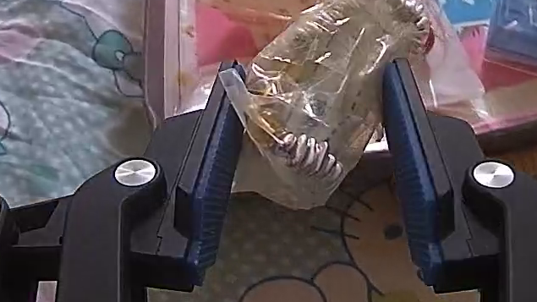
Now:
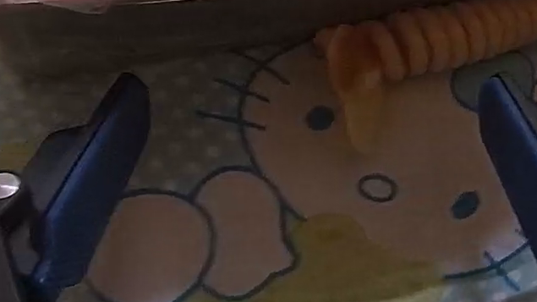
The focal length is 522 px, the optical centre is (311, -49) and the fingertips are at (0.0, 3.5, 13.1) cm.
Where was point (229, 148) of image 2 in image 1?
[335, 250]
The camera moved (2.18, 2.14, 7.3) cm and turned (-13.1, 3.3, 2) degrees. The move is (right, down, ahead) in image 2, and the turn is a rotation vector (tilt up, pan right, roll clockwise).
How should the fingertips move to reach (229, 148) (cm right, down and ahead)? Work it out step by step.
In image 1: (335, 250)
Lens distortion: too large to triangulate
Depth ≈ 12.1 cm
Right of the camera ≈ -2.0 cm
Down from the camera ≈ 4.8 cm
Offset = (right, down, depth) − fingertips = (-2.0, 4.8, 12.1) − (0.0, 3.5, 13.1) = (-2.0, 1.3, -1.0) cm
Between the fingers? maybe
